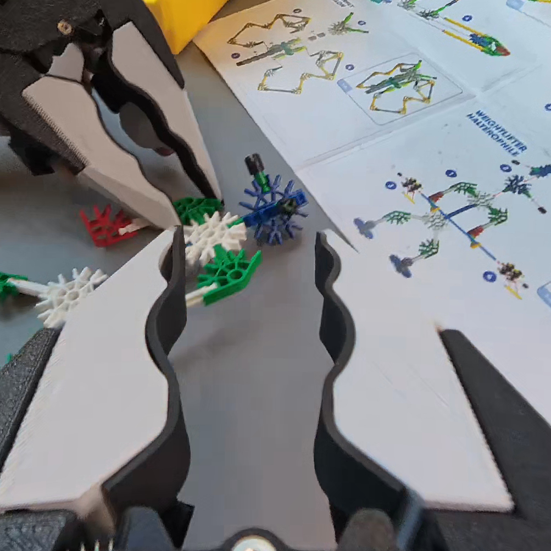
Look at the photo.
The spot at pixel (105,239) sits 244 millimeters from the camera.
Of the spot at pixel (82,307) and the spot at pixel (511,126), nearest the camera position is the spot at pixel (82,307).
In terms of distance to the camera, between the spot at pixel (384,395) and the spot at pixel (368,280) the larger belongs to the spot at pixel (368,280).
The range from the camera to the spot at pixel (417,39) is 347 millimeters.
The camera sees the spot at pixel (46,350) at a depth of 85 millimeters.
